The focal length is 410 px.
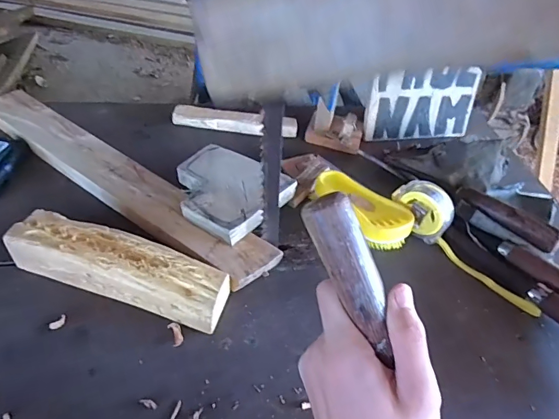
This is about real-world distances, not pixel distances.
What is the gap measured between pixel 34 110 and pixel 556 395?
681mm

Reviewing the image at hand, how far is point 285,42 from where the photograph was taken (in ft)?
0.597

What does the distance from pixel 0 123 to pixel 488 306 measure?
2.101 ft

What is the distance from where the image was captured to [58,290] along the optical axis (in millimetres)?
399

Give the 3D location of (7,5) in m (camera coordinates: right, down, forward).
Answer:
(-1.415, -1.063, 2.211)

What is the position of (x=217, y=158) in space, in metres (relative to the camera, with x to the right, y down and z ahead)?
(-0.072, -0.059, 0.491)

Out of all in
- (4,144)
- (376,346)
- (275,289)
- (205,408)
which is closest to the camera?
(376,346)

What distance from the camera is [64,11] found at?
2.378m

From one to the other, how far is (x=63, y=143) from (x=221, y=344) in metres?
0.339

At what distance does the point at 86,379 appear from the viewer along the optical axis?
0.339 metres

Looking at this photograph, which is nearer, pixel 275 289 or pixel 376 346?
pixel 376 346

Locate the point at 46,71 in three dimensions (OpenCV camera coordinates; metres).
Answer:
(-1.116, -0.661, 2.030)

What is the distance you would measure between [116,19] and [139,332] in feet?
8.256

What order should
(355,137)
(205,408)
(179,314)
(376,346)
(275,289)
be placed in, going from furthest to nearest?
(355,137) > (275,289) > (179,314) > (205,408) > (376,346)

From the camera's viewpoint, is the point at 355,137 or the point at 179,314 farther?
the point at 355,137

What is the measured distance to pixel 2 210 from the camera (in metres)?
0.483

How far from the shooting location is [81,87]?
1.957 m

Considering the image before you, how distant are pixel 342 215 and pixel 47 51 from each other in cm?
241.8

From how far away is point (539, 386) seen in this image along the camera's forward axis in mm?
371

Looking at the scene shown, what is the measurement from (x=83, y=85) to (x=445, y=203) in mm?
1967

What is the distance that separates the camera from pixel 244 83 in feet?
0.656

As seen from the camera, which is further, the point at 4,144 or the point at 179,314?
the point at 4,144

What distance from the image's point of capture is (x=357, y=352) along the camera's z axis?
240 millimetres
